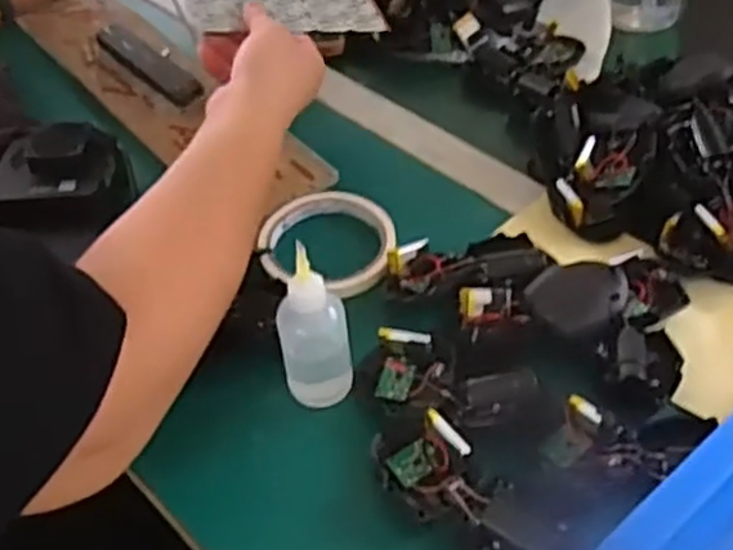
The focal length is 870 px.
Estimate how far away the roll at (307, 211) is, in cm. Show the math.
Endpoints: (256, 244), (397, 244)
Actual size ≈ 9.6 cm
Size in the image = 397 - 256 = 141 px
Distance from the camera = focal length × actual size / size in the image = 870 × 9.6 / 141 = 59.2 cm
